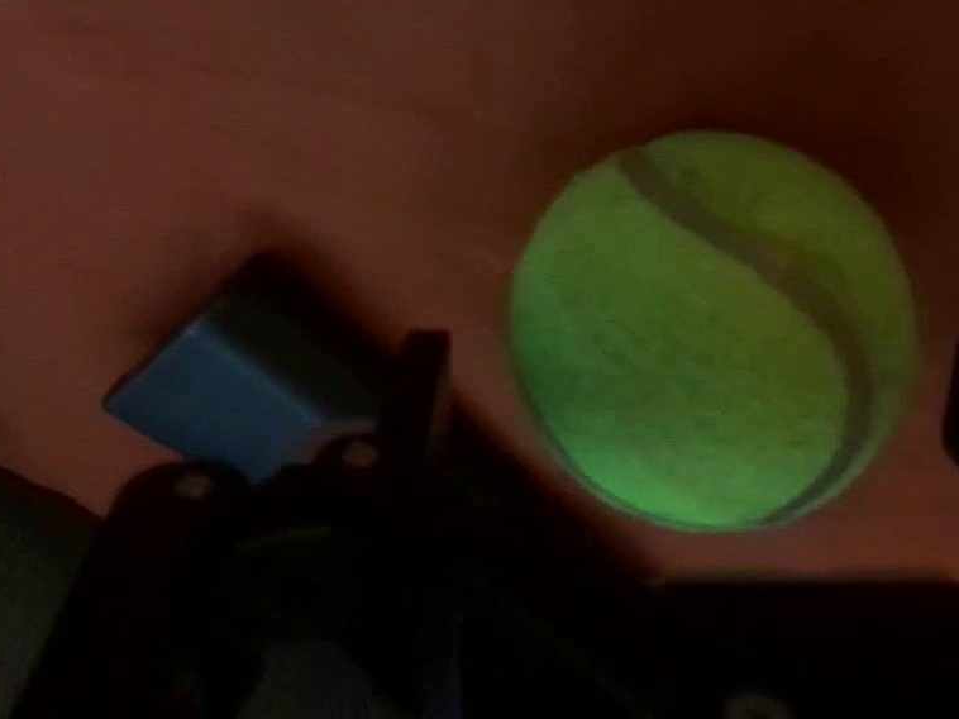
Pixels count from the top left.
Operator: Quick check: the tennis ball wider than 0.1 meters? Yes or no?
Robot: no
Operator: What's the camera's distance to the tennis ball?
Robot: about 0.121 meters
